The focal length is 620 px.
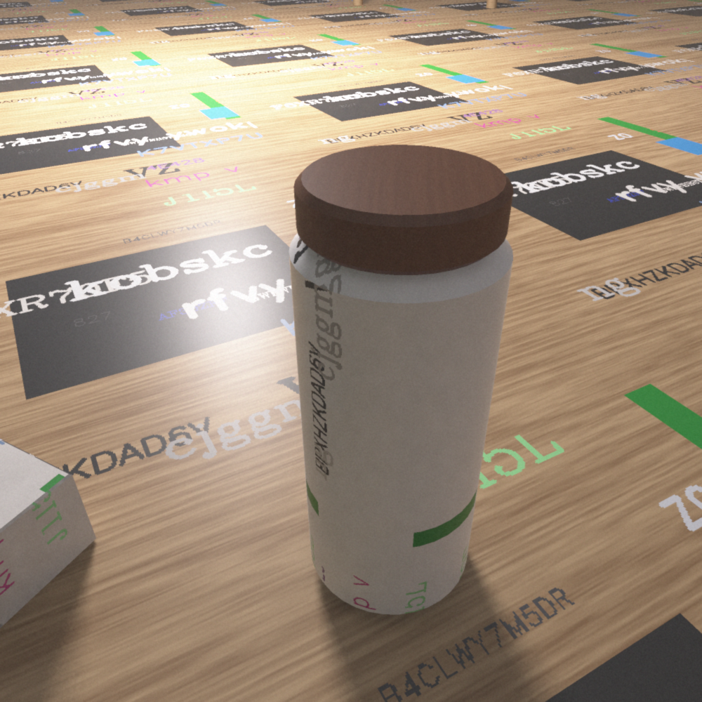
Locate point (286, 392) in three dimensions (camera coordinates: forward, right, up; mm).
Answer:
(329, -34, -22)

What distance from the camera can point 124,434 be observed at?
0.30 meters

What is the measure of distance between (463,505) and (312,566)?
74mm

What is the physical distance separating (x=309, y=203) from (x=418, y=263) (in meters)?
0.03

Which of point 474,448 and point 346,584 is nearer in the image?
point 474,448

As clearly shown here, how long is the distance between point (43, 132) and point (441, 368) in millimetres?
749

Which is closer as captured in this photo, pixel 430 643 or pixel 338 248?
pixel 338 248

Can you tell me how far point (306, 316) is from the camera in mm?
163

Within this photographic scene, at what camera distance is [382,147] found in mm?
177

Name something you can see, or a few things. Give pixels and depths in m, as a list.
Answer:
- jar (396,361): 0.155 m

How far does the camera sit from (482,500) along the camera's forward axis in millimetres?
267

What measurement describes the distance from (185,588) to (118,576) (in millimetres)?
27

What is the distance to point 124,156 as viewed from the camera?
660 millimetres

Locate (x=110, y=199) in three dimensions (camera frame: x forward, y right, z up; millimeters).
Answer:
(561, -217, 137)

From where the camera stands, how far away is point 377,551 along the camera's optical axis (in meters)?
0.20

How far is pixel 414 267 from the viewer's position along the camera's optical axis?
14.2 cm

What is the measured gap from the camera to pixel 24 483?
0.23m
